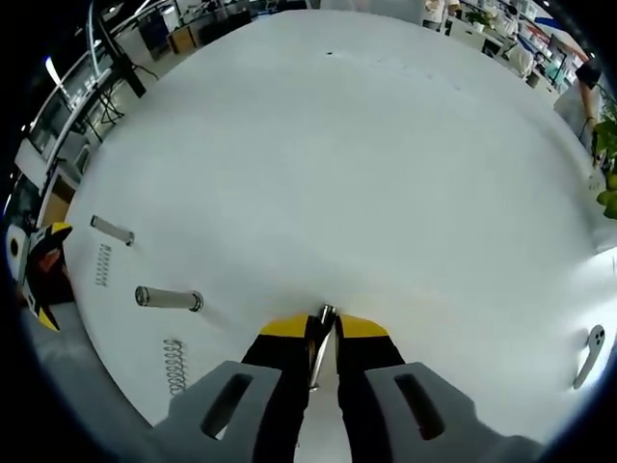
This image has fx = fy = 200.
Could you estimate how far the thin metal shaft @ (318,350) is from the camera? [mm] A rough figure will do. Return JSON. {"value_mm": 114}
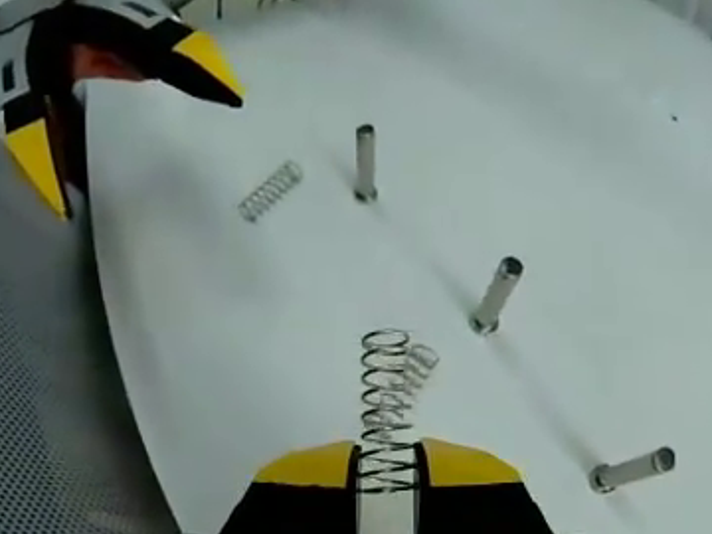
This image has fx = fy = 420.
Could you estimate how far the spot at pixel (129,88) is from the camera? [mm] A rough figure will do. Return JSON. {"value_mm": 417}
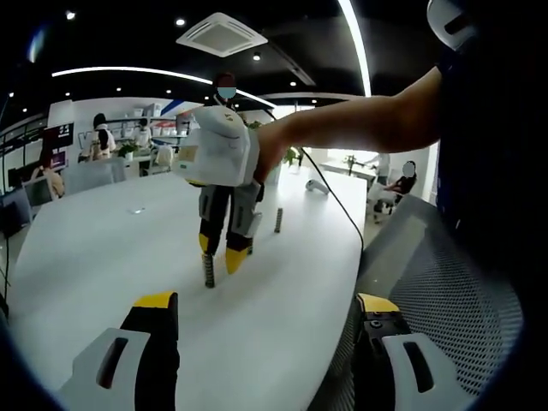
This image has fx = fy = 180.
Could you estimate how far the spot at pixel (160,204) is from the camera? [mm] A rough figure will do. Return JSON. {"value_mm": 532}
